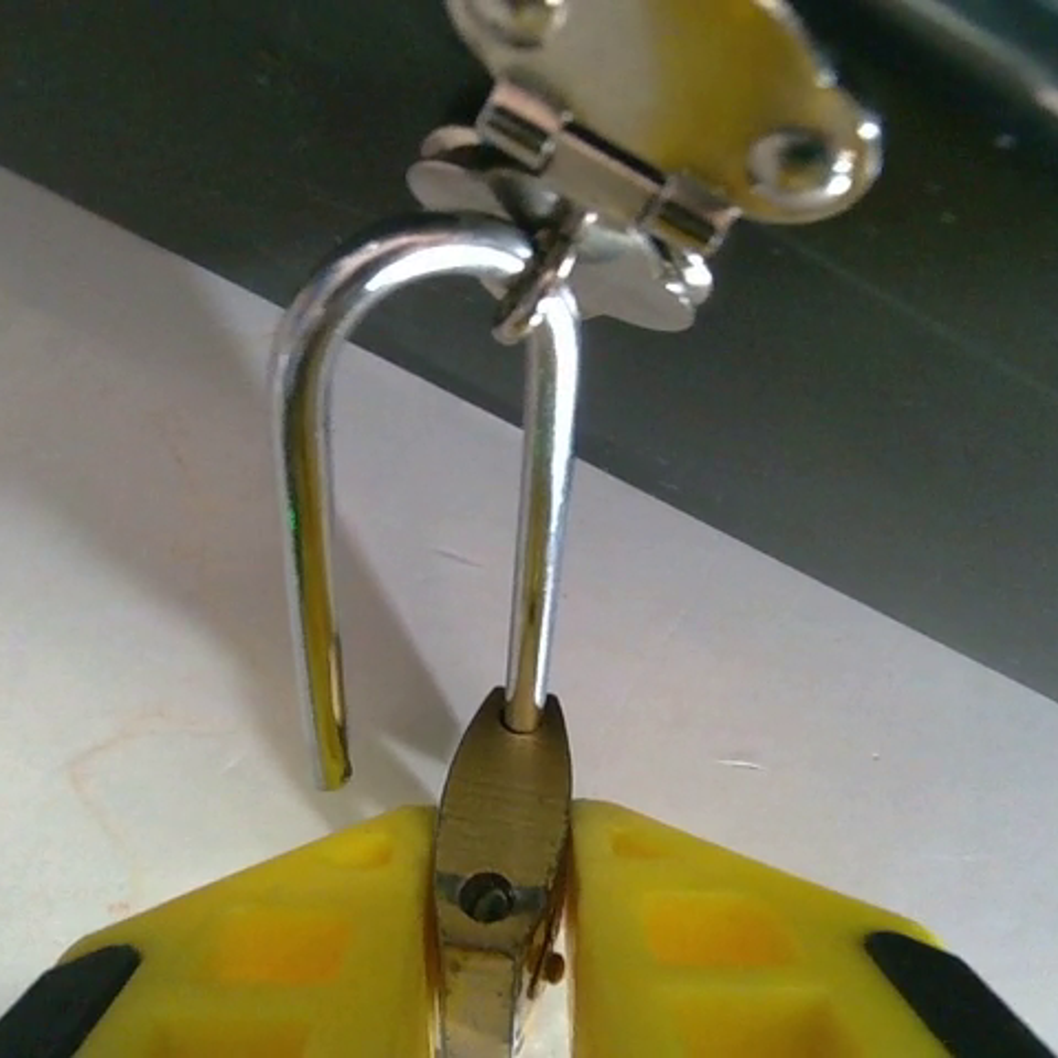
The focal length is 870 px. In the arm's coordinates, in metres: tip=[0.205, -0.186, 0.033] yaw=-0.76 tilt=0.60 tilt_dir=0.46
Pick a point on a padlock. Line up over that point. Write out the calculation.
Padlock: at (503, 825)
Where the gripper would land: (500, 850)
Gap right in the image ≈ -0.001 m
Gap up in the image ≈ 0.004 m
Image right, in the arm's axes = (cos(yaw), sin(yaw)) = (cos(-0.76), sin(-0.76)) = (0.725, -0.689)
Image up, in the arm's axes = (-sin(yaw), cos(yaw)) = (0.689, 0.725)
Move = gap right × image right + gap up × image up = -0.001 × (0.725, -0.689) + 0.004 × (0.689, 0.725) = (0.002, 0.004) m
Target = tip + move = (0.205, -0.186) + (0.002, 0.004) = (0.207, -0.182) m
Distance to move = √(0.002² + 0.004²) = 0.004 m
Lined up already (within 0.02 m)? 0.004 < 0.02, so yes
